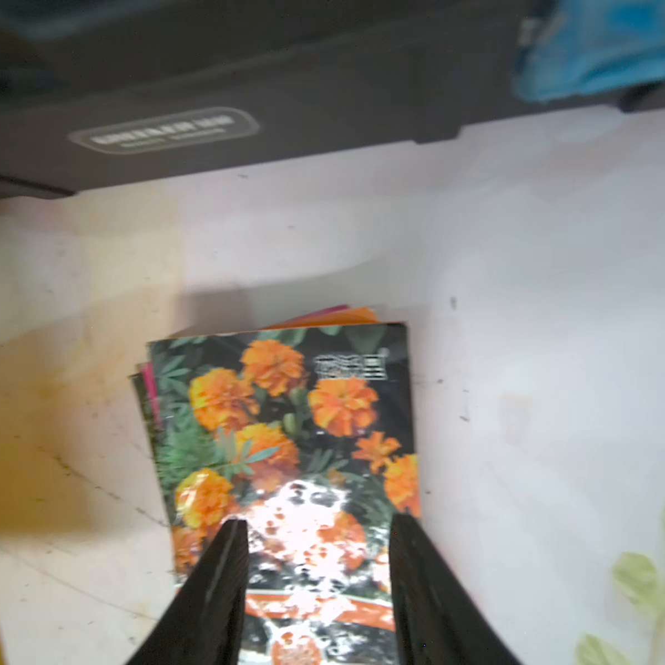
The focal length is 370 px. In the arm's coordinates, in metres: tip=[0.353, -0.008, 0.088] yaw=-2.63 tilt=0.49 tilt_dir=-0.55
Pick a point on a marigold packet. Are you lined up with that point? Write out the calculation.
Marigold packet: at (281, 437)
Where the gripper would land: (347, 467)
Offset right in the image ~ -0.026 m
Offset up in the image ~ 0.008 m
Image right, in the arm's axes = (cos(yaw), sin(yaw)) = (cos(-2.63), sin(-2.63)) = (-0.872, -0.490)
Image up, in the arm's axes = (-sin(yaw), cos(yaw)) = (0.490, -0.872)
Move = offset right * image right + offset up * image up = -0.026 * (-0.872, -0.490) + 0.008 * (0.490, -0.872) = (0.027, 0.006) m
Target = tip + move = (0.353, -0.008) + (0.027, 0.006) = (0.380, -0.002) m
Distance to move = sqrt(0.027**2 + 0.006**2) = 0.028 m
Lined up (within 0.02 m)? 0.028 >= 0.02, so no
